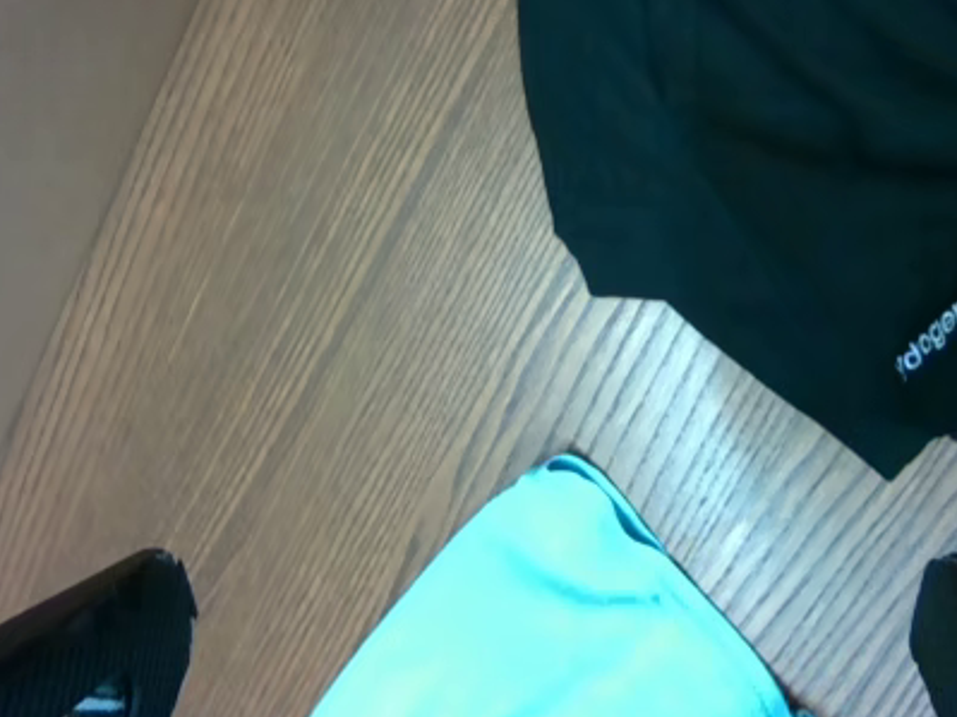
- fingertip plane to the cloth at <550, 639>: 0.182 m.
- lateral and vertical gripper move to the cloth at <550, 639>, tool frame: Left 0.002 m and down 0.206 m.
